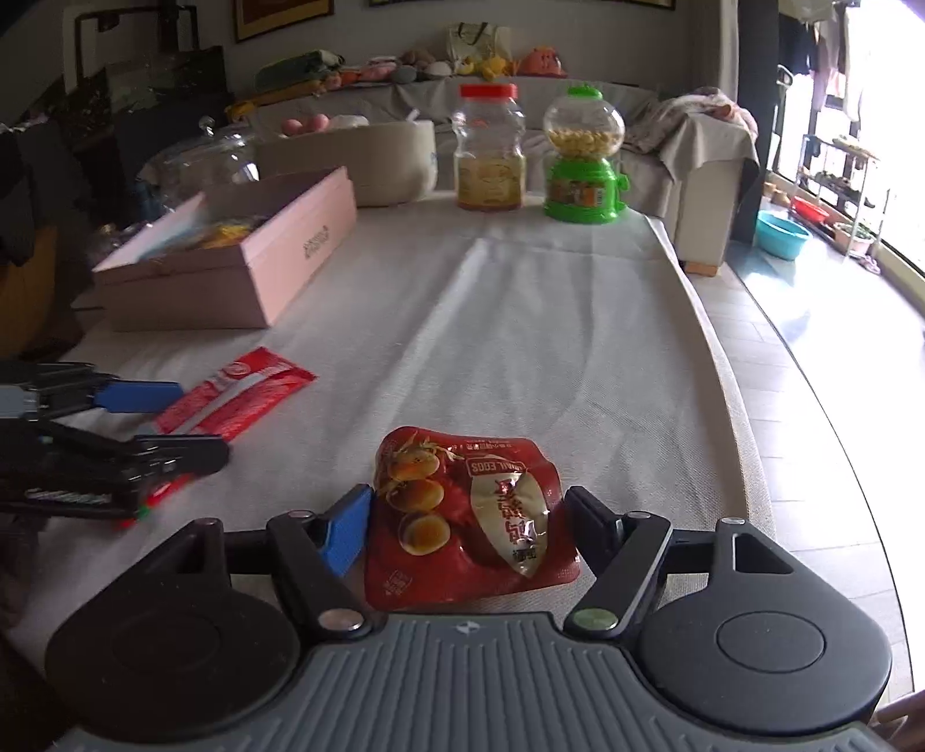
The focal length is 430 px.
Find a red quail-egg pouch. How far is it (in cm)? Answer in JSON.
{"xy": [467, 515], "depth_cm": 12.3}
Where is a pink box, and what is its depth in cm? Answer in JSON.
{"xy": [242, 286], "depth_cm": 26.2}
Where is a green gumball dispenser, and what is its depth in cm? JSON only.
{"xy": [585, 129], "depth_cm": 37.5}
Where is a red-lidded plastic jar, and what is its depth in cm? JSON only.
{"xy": [489, 163], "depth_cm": 42.0}
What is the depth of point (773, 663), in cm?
3.9
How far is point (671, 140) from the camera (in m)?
1.215
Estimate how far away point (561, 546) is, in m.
0.125
